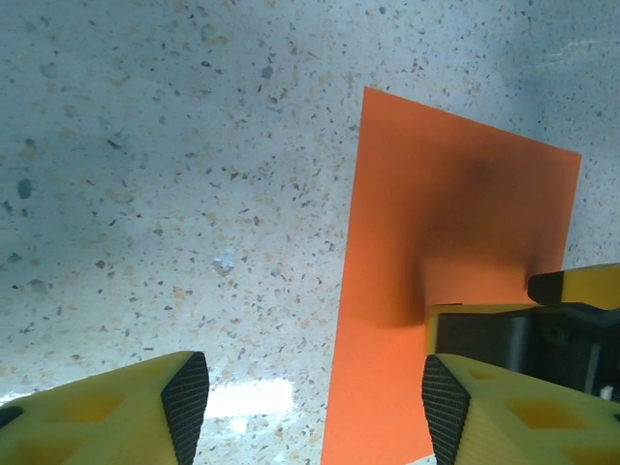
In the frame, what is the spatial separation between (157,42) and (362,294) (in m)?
0.13

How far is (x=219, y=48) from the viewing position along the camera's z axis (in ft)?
0.42

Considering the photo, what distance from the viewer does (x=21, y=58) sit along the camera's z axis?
101 mm

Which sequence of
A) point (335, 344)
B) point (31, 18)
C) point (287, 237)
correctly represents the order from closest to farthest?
point (31, 18) → point (287, 237) → point (335, 344)

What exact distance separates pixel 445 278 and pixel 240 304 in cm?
11.6

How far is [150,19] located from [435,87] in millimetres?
128

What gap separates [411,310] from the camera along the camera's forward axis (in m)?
0.19

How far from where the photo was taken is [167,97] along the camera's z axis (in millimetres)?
121

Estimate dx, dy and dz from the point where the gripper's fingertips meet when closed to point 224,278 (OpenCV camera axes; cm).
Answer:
(-3.3, -1.7, 4.6)

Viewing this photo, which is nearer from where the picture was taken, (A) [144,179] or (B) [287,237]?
(A) [144,179]

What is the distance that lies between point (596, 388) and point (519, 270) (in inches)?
5.20

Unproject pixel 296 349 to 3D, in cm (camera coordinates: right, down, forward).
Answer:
(-0.6, 5.0, 16.0)

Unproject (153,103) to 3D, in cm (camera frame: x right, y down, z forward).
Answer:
(-5.0, -4.1, 12.0)

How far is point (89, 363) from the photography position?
0.12 metres

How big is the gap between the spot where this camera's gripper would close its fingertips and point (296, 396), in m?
0.08

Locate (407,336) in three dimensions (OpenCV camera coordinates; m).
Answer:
(0.050, 0.054, 0.194)

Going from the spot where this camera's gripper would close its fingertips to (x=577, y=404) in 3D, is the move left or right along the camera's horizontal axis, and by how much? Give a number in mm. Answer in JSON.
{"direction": "right", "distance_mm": 45}

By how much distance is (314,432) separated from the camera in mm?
171

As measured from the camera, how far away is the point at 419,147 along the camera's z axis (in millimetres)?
181

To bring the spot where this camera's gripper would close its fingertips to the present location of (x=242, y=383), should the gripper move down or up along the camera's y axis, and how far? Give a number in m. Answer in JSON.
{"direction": "down", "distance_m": 0.026}

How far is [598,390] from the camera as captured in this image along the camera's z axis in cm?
11.7

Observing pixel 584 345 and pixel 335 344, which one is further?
pixel 335 344

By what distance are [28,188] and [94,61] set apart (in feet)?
0.14

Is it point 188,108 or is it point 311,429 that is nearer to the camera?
point 188,108

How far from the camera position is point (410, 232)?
7.28 inches

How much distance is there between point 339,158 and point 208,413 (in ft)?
0.37

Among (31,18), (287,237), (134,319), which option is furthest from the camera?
(287,237)
